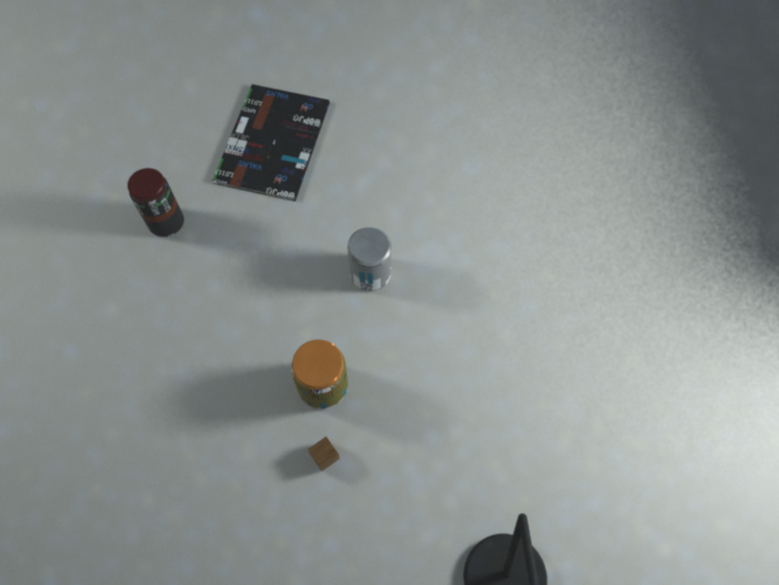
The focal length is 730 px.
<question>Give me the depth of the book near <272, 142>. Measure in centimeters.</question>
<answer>roughly 143 cm</answer>
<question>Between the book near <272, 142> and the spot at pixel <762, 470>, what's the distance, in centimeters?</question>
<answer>roughly 104 cm</answer>
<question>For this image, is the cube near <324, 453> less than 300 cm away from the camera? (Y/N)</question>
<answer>Y</answer>
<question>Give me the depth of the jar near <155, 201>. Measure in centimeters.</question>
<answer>roughly 125 cm</answer>
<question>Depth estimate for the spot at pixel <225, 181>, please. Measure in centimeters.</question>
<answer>roughly 140 cm</answer>
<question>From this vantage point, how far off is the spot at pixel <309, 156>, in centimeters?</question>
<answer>roughly 142 cm</answer>
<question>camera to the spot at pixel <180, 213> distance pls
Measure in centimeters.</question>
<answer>roughly 134 cm</answer>
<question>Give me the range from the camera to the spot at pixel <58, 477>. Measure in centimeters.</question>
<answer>roughly 117 cm</answer>
